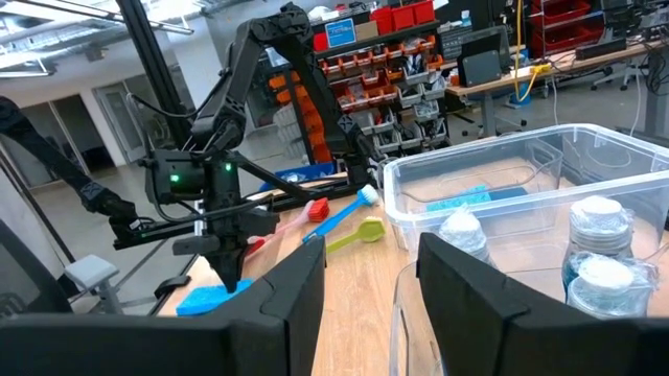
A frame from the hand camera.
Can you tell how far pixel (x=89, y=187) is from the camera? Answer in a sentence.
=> Measured from the camera, pixel (x=89, y=187) is 29.8 inches away.
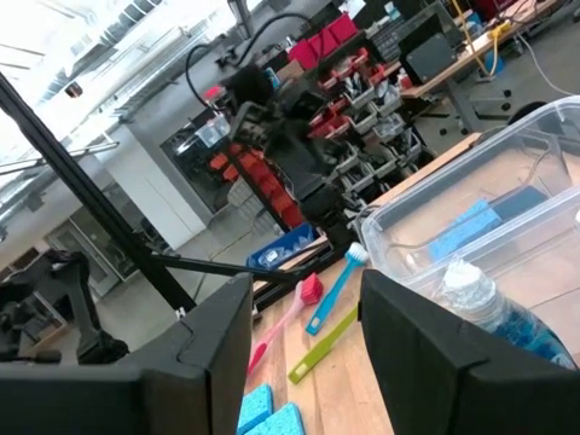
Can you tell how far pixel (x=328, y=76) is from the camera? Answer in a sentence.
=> Measured from the camera, pixel (x=328, y=76) is 89.4 inches away.
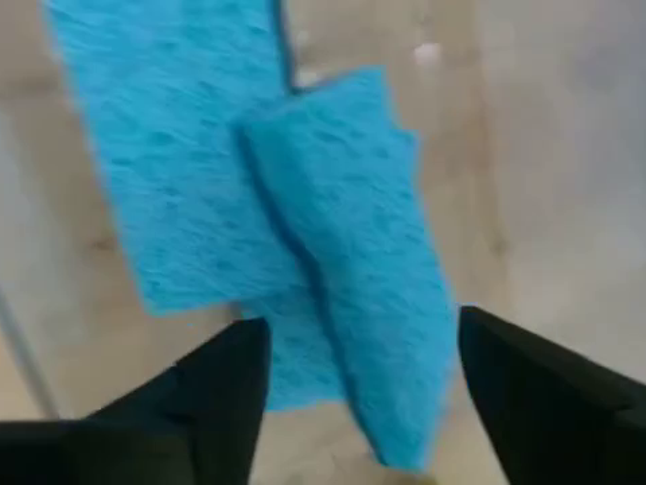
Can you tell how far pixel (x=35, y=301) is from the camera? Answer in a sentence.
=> Measured from the camera, pixel (x=35, y=301) is 6.3 inches away.
